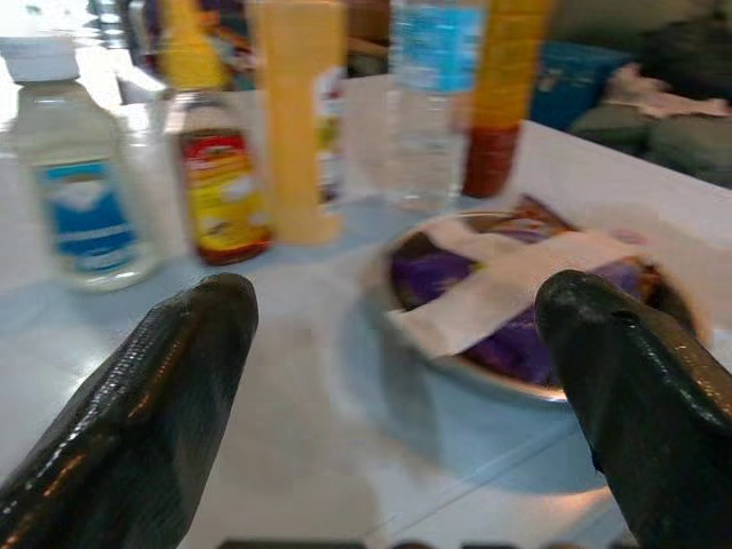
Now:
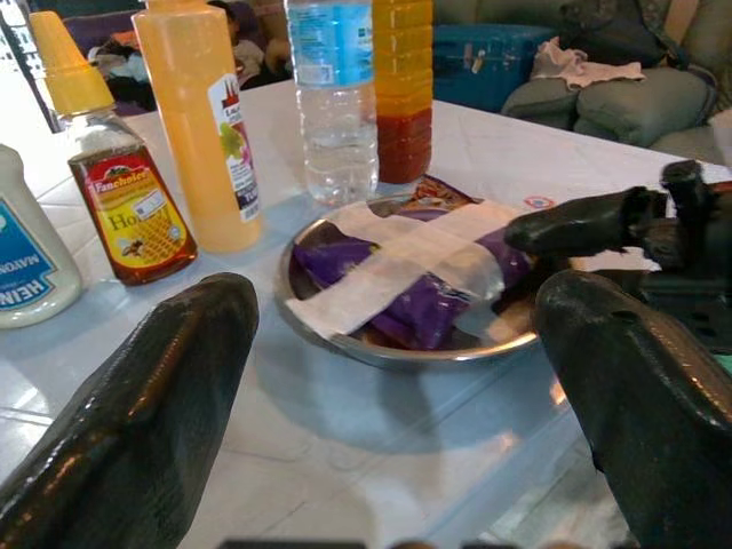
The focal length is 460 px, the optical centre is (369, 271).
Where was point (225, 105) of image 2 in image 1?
[326, 98]
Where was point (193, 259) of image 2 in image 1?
[271, 247]
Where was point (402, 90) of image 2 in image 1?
[497, 103]
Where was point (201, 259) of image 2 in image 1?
[279, 248]
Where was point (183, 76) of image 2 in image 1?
[293, 63]
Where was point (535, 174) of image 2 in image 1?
[621, 205]
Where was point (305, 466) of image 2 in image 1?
[386, 483]
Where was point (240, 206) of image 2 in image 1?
[322, 200]
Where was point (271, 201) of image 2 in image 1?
[348, 199]
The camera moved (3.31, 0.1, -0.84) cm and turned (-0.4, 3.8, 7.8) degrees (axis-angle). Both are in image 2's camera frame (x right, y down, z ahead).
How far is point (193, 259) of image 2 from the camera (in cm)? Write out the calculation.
Same point in image 1: (271, 247)
Lens distortion: small
Without the rotation = (271, 247) rotated by (0.4, -3.8, -7.8) degrees = (236, 259)
Parallax in x = 236 - 193 = 43 px
Pixels from centre = 236 - 369 = -133 px
Depth = (focal length * move right - pixels from centre * move ahead) / parallax = (460 * 3.31 - (-133) * (-0.84)) / 43 = (1522.6 - 111.72) / 43 = 1410.88 / 43 = 32.8 cm
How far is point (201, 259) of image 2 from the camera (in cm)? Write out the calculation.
Same point in image 1: (279, 248)
Lens distortion: small
Without the rotation = (279, 248) rotated by (0.4, -3.8, -7.8) degrees = (244, 259)
Parallax in x = 244 - 201 = 43 px
Pixels from centre = 244 - 369 = -125 px
Depth = (focal length * move right - pixels from centre * move ahead) / parallax = (460 * 3.31 - (-125) * (-0.84)) / 43 = (1522.6 - 105) / 43 = 1417.6 / 43 = 33.0 cm
